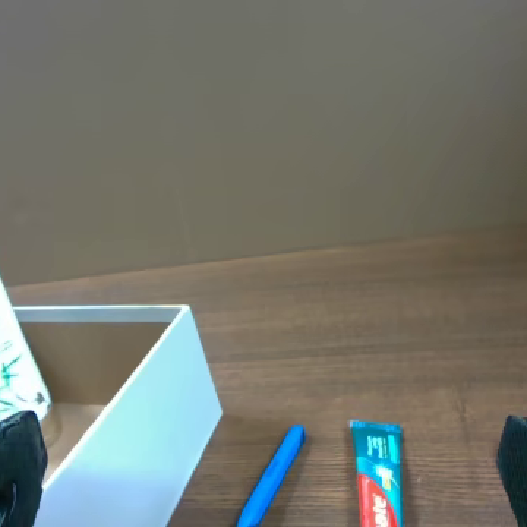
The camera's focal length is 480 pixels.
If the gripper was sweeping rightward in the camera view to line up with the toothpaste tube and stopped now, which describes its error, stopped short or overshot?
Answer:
Stopped short
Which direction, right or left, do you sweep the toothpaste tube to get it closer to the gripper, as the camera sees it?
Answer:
Left
